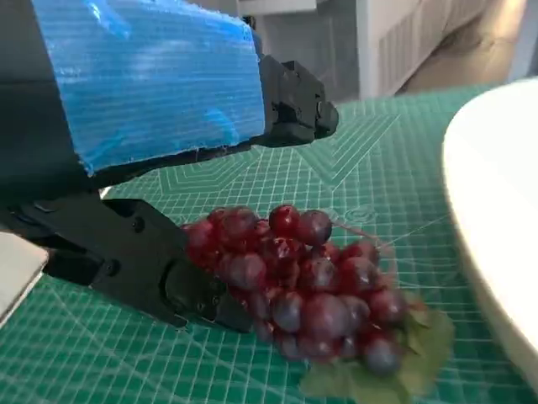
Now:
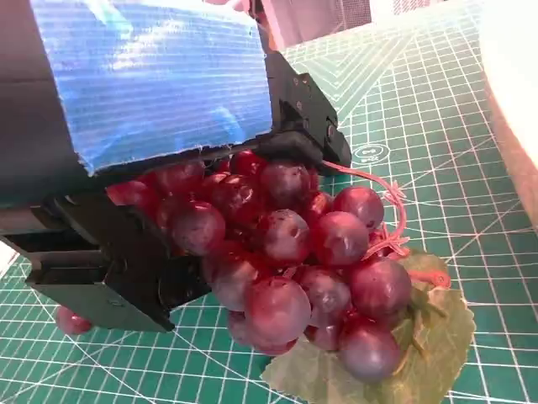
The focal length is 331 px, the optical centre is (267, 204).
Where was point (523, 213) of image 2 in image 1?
[470, 274]
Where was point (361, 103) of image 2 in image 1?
[354, 170]
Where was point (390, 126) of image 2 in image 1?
[376, 194]
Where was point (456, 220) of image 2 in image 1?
[424, 275]
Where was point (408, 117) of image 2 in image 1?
[390, 188]
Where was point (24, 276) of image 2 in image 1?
[52, 292]
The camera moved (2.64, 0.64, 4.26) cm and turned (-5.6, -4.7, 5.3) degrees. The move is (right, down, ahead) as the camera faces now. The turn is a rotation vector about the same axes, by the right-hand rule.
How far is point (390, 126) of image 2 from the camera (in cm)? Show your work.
In image 1: (376, 194)
Lens distortion: small
With the camera's turn undone = (376, 194) rotated by (5.6, 4.7, -5.3) degrees = (405, 149)
Disparity in y = 149 - 126 = 23 px
Pixels from centre = 149 - 204 = -55 px
Depth = (focal length · move down - pixels from centre · move ahead) / disparity = (331 · 0.64 - (-55) · 4.26) / 23 = (211.84 - (-234.3)) / 23 = 446.14 / 23 = 19.4 cm
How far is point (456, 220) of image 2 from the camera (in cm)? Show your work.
In image 1: (424, 275)
Lens distortion: small
With the camera's turn undone = (424, 275) rotated by (5.6, 4.7, -5.3) degrees = (461, 228)
Disparity in y = 228 - 220 = 8 px, too small to triangulate
Depth ≈ 13.5 cm
